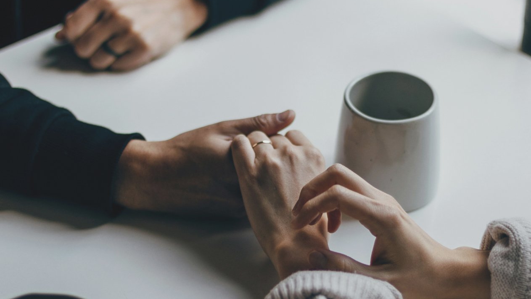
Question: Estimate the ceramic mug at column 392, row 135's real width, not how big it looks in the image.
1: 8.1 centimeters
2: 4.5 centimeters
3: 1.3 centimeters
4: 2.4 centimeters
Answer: 1: 8.1 centimeters

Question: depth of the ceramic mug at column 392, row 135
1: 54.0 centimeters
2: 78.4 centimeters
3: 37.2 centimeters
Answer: 2: 78.4 centimeters

